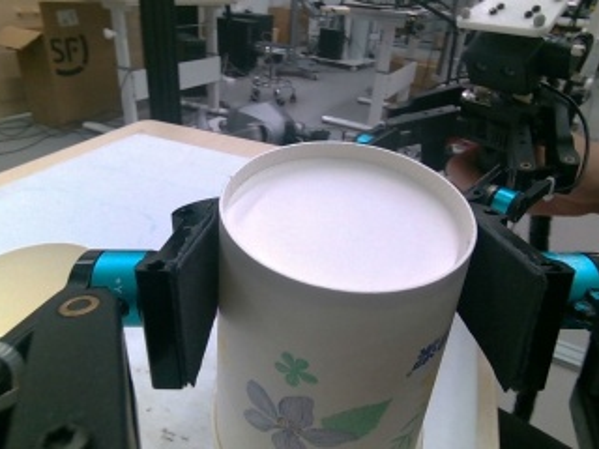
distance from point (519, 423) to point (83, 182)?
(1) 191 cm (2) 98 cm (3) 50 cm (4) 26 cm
3

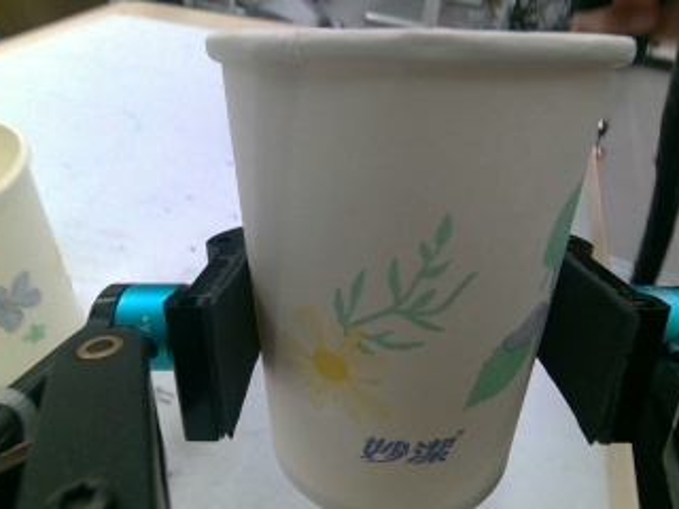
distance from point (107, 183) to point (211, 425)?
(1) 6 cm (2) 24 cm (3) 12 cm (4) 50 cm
2

